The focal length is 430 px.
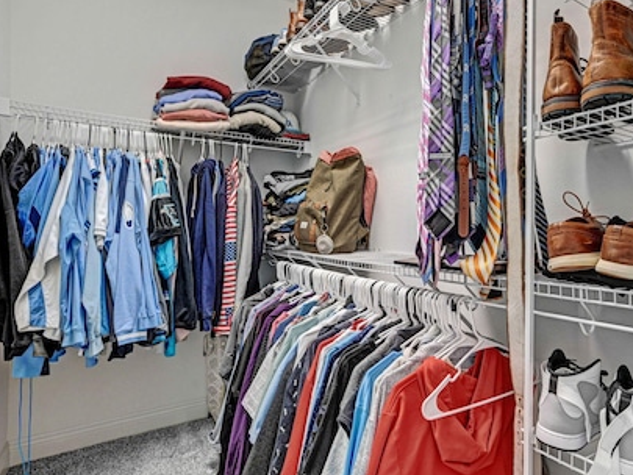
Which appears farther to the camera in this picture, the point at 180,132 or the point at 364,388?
the point at 180,132

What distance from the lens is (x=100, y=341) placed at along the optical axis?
2.09 m

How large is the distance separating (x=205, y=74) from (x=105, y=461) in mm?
2172

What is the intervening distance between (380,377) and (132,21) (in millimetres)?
2455

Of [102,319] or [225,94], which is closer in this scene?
[102,319]

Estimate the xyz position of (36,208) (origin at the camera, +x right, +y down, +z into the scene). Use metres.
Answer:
(-1.18, -0.13, 2.05)

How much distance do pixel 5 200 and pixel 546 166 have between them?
210cm

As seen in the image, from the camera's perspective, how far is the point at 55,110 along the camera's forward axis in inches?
89.5

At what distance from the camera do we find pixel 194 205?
240 centimetres

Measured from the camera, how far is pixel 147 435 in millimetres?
2626

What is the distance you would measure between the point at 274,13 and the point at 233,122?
103 cm

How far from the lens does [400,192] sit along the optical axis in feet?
5.94

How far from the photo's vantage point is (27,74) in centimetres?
236

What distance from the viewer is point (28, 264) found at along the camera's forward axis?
2.02m

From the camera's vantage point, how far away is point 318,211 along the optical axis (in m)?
1.93

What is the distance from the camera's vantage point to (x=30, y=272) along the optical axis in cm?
196

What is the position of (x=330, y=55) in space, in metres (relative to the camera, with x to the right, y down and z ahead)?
(0.08, -0.90, 2.10)

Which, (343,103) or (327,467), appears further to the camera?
(343,103)

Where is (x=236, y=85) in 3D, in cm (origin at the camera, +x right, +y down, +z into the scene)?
(-49, -99, 284)

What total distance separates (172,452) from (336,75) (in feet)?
7.07

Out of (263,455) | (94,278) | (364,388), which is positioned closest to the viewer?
(364,388)

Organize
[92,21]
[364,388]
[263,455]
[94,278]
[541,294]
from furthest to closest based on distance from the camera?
[92,21]
[94,278]
[263,455]
[364,388]
[541,294]

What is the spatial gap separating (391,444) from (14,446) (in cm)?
220
